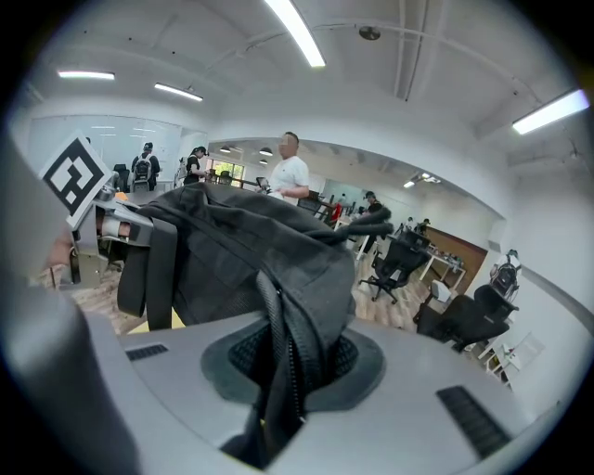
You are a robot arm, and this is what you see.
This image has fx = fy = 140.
How far from the camera would you say the spot at (366, 116) is?
approximately 2.00 m
The spot at (359, 244) — depth?
approximately 3.99 m
Please compute the straight-line distance between the spot at (414, 295) and the spot at (366, 116).
approximately 3.61 m
Give the depth of the spot at (358, 117) relative to the camera.
approximately 2.06 m
Depth estimate for the spot at (213, 138), please.
approximately 3.58 m
What's the as-the-crow-flies distance from the spot at (362, 134) to the spot at (389, 147)?
approximately 0.55 m
Say the depth of the spot at (389, 147).
approximately 1.99 m
Tell me if the spot at (362, 134) is nearer to the camera than 1 m. (Y/N)
N
